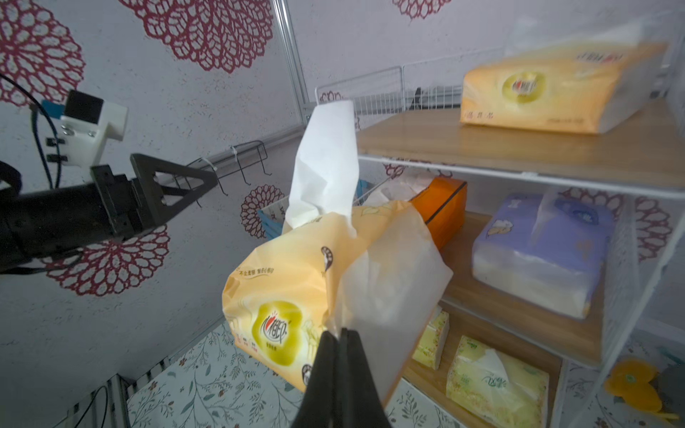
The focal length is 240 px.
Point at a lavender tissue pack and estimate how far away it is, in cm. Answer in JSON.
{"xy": [541, 247], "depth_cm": 23.8}
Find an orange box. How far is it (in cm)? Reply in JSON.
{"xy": [439, 202], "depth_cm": 34.0}
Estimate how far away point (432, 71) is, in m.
0.516
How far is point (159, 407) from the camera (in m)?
0.502
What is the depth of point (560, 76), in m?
0.192
